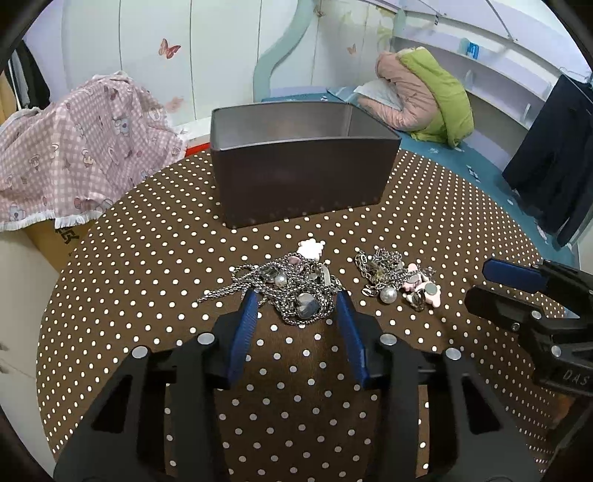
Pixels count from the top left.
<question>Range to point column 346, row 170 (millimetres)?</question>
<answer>162 millimetres</answer>
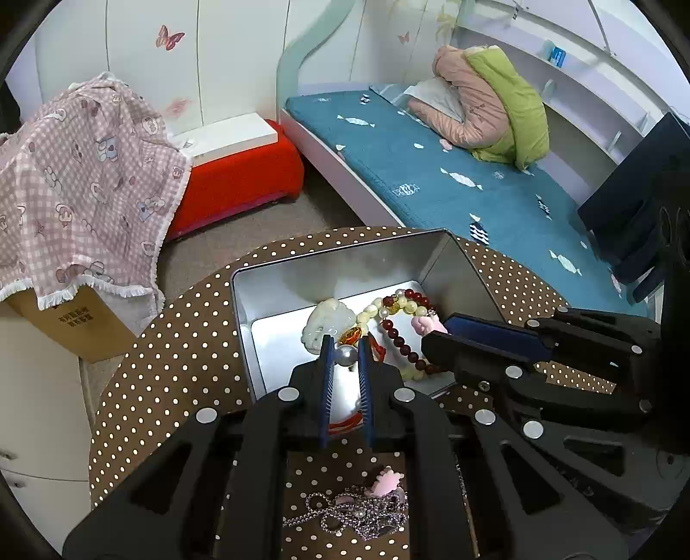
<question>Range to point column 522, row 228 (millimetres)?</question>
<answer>767 millimetres</answer>
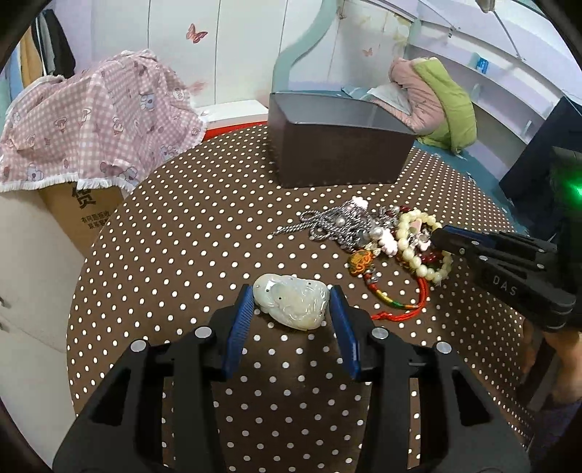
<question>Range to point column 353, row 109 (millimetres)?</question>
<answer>247 millimetres</answer>
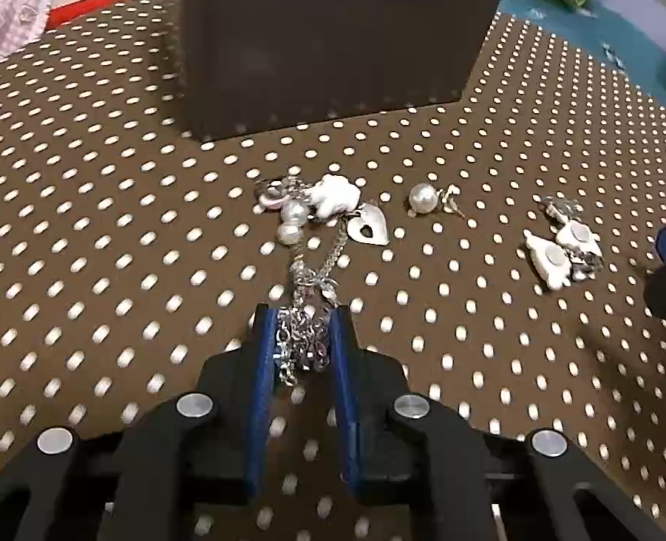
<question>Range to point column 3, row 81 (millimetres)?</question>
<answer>174 millimetres</answer>
